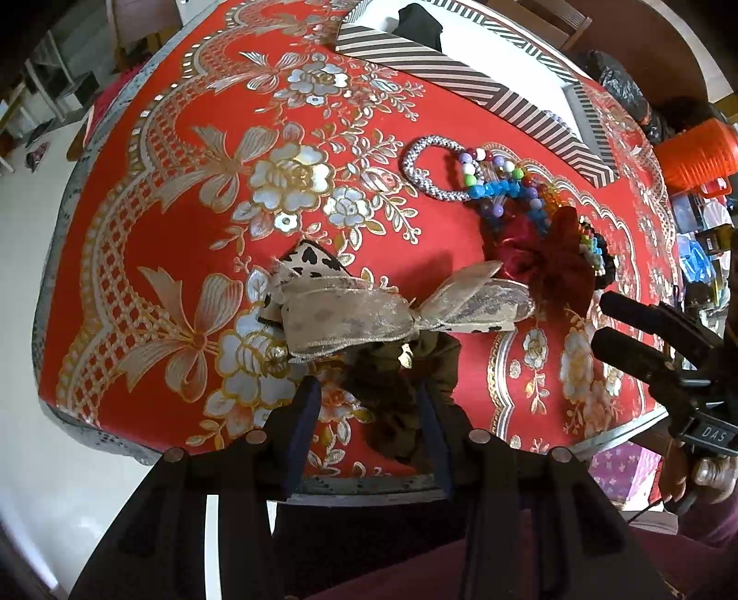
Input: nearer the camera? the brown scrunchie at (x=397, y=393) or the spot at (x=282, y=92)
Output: brown scrunchie at (x=397, y=393)
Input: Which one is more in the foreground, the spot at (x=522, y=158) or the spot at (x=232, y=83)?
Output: spot at (x=232, y=83)
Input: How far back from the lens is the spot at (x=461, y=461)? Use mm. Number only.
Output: 70
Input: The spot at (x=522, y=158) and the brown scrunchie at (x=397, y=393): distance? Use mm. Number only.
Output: 232
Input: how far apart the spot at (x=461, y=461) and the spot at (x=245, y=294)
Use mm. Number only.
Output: 125
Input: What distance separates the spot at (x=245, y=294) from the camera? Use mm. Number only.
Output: 137
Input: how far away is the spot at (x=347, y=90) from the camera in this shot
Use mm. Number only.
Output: 170
